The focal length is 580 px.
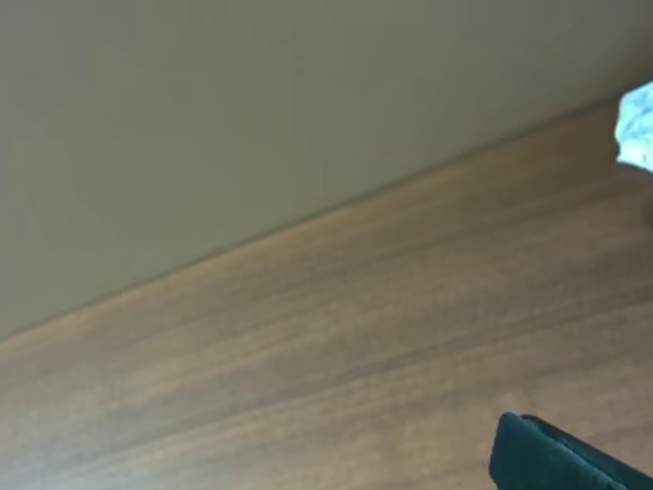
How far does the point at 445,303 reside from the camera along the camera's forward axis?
21.43 inches

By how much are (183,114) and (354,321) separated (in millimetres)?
261

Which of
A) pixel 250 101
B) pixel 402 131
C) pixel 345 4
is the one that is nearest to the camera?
pixel 345 4

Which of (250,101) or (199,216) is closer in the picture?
(250,101)

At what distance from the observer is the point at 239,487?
477mm

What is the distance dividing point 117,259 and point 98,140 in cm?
17.2

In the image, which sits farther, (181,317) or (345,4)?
(181,317)

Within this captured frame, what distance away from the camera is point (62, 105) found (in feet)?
1.677

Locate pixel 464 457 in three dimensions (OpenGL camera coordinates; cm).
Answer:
(9.8, -15.4, -44.3)

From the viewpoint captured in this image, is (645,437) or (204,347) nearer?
(645,437)

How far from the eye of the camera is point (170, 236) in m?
0.657

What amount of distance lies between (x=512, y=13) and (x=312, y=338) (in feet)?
1.178

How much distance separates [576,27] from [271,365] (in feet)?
1.439

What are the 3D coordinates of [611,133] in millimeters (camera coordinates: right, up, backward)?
(282, 113, -626)

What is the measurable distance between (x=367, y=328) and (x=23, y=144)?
1.249 feet

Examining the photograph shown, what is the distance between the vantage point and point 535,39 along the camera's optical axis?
590 mm

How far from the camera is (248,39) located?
20.25 inches

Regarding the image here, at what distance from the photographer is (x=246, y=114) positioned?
568mm

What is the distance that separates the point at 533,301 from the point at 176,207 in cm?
36.9

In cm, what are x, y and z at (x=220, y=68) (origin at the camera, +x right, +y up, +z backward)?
(-10.0, 16.6, -52.7)

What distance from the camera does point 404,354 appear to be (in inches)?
20.42

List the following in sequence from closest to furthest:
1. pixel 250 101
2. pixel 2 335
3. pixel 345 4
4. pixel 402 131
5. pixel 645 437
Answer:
pixel 645 437
pixel 345 4
pixel 250 101
pixel 402 131
pixel 2 335

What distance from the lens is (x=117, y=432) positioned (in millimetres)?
555
